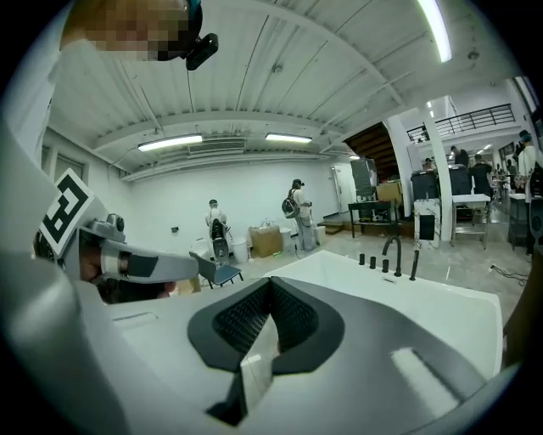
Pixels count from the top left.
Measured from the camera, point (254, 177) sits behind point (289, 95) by 1.98 m.
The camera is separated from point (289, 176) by 4.08 m.
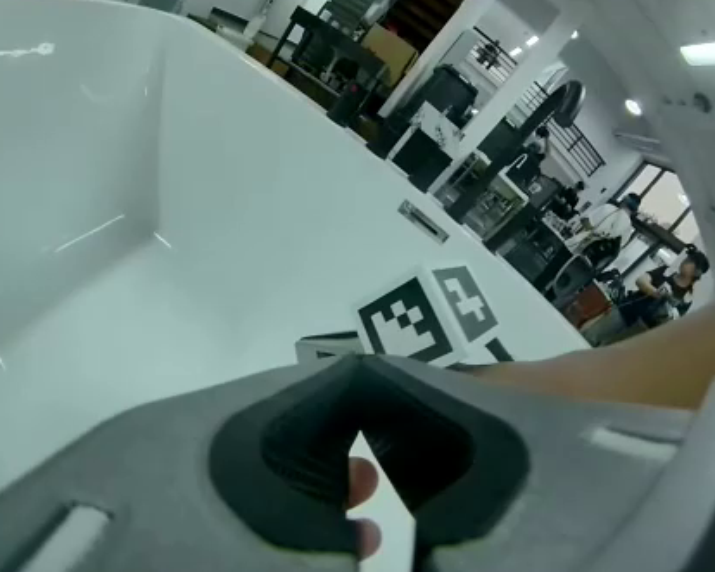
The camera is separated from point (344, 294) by 0.57 m.
